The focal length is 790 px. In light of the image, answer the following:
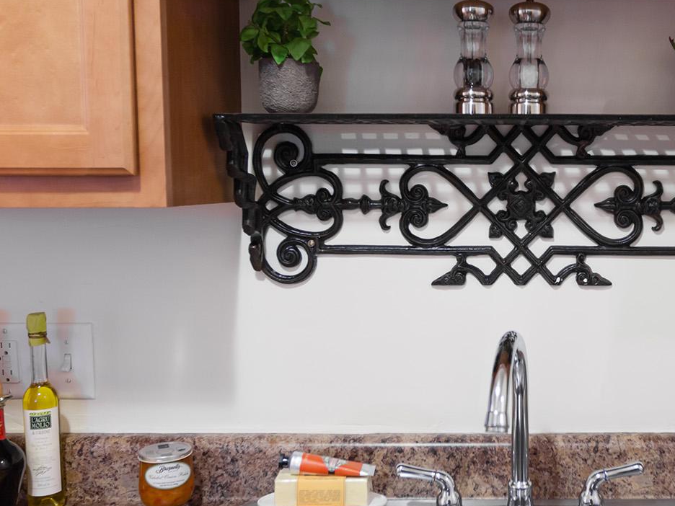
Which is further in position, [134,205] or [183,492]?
[183,492]

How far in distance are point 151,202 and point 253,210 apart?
0.24m

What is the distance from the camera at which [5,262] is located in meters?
1.45

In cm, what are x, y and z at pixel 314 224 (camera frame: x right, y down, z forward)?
(-3, -5, 132)

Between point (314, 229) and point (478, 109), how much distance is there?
34 cm

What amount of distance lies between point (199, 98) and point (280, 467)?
591 mm

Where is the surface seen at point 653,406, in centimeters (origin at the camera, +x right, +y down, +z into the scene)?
(52, 25, 122)

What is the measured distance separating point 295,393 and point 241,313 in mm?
157

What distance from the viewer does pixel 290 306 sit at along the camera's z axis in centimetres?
134

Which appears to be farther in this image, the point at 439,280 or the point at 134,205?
the point at 439,280

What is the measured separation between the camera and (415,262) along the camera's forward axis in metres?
1.29

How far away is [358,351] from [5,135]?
58cm

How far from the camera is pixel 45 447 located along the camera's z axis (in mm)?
1345

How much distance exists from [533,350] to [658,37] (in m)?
0.55

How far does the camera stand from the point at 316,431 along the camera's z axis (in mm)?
1355

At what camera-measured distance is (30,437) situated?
1342mm

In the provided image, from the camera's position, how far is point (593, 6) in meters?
1.19

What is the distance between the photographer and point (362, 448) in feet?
4.25

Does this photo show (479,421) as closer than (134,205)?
No

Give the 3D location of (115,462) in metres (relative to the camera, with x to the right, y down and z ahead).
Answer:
(-0.33, 0.33, 1.38)

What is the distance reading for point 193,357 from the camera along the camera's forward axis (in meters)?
1.39
